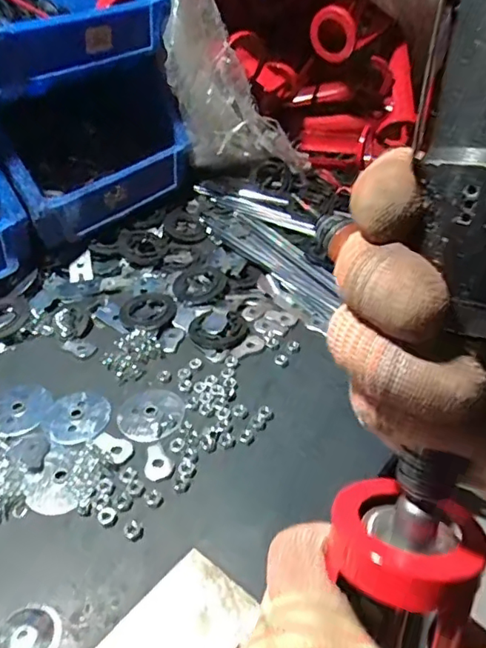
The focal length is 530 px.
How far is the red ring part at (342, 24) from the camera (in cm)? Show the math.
Edge pixels: (333, 3), (333, 64)
Actual span ≈ 6.4 cm
Span in pixels = 64 - 3 = 61 px
Depth = focal length · actual span / span in pixels = 530 · 6.4 / 61 = 55.6 cm
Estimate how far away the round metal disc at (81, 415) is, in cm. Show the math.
Edge pixels: (46, 418), (109, 418)
Actual span ≈ 4.5 cm
Span in pixels = 109 - 46 = 63 px
Depth = focal length · actual span / span in pixels = 530 · 4.5 / 63 = 37.9 cm
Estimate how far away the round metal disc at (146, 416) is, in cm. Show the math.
Edge pixels: (116, 416), (184, 416)
Actual span ≈ 4.9 cm
Span in pixels = 184 - 116 = 68 px
Depth = focal length · actual span / span in pixels = 530 · 4.9 / 68 = 38.2 cm
